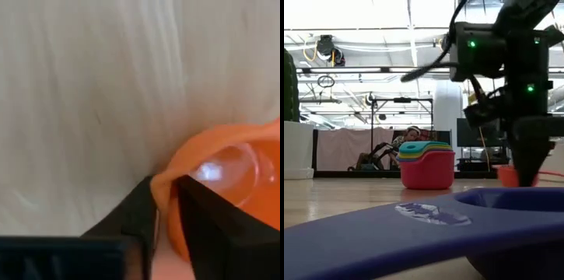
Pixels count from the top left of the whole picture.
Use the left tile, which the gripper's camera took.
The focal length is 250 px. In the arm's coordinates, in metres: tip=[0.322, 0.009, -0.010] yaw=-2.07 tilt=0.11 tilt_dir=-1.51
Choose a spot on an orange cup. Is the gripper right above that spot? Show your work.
Orange cup: at (255, 187)
Where the gripper would land: (165, 184)
Error right in the image ≈ 0.039 m
Error up in the image ≈ -0.001 m
Image right, in the arm's axes = (cos(yaw), sin(yaw)) = (cos(-2.07), sin(-2.07)) = (-0.479, -0.878)
Image up, in the arm's axes = (-sin(yaw), cos(yaw)) = (0.878, -0.479)
Move = error right × image right + error up × image up = 0.039 × (-0.479, -0.878) + (-0.001) × (0.878, -0.479) = (-0.020, -0.034) m
New position = tip + move = (0.322, 0.009) + (-0.020, -0.034) = (0.302, -0.025) m
Distance to move = √((-0.020)² + (-0.034)²) = 0.039 m
Lined up (within 0.02 m)? 0.039 ≥ 0.02, so no
